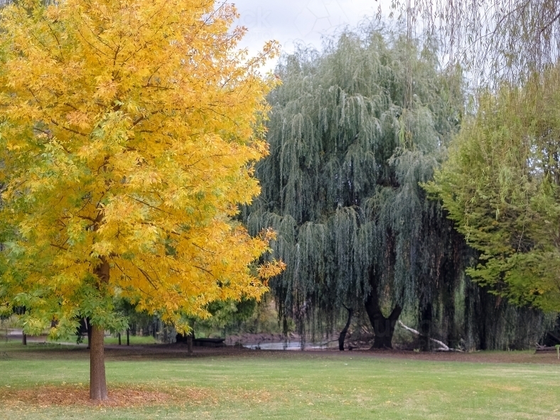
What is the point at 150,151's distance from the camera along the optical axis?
34.8 feet

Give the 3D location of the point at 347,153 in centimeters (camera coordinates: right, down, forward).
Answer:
(216, -181, 2320)

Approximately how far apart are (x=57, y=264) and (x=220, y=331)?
947 inches

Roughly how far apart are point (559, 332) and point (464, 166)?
1528 cm

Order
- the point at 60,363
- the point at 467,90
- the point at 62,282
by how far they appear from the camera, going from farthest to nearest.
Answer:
1. the point at 60,363
2. the point at 62,282
3. the point at 467,90

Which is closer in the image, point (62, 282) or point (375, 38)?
point (62, 282)

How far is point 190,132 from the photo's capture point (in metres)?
10.8

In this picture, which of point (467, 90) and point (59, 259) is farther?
point (59, 259)

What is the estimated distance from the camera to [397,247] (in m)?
22.5

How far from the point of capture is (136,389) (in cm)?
1277

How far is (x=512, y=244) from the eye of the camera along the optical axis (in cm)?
2251

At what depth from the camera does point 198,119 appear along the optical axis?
10.9 m

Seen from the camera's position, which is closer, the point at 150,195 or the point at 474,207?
the point at 150,195

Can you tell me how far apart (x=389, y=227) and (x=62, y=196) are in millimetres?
14302

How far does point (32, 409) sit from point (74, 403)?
0.80 metres

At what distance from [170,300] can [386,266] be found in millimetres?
13597

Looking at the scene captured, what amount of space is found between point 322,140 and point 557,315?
13052 millimetres

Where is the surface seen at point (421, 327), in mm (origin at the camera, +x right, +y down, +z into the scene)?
(5074, 4222, 26046)

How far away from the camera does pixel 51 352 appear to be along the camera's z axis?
27.4 meters

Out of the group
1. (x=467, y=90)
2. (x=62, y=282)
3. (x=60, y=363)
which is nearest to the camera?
(x=467, y=90)

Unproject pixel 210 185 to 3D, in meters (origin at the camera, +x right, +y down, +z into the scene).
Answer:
(-0.97, -0.34, 10.17)

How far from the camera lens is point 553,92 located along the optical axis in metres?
6.83

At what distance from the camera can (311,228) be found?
22.7 metres
